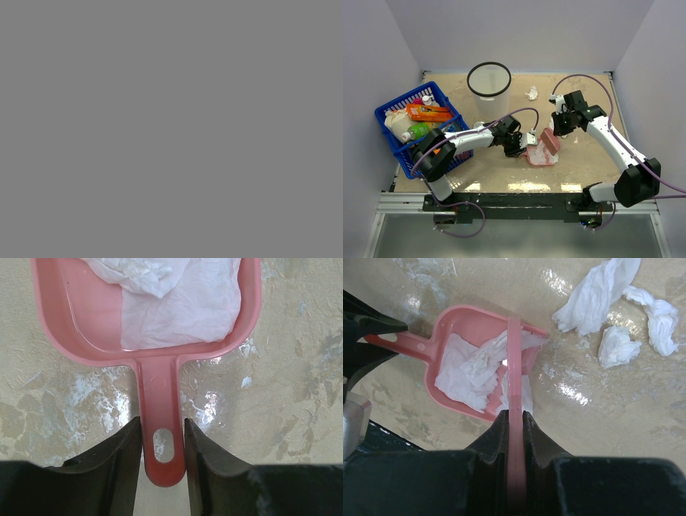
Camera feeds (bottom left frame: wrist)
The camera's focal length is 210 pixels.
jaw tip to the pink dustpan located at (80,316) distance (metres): 0.097
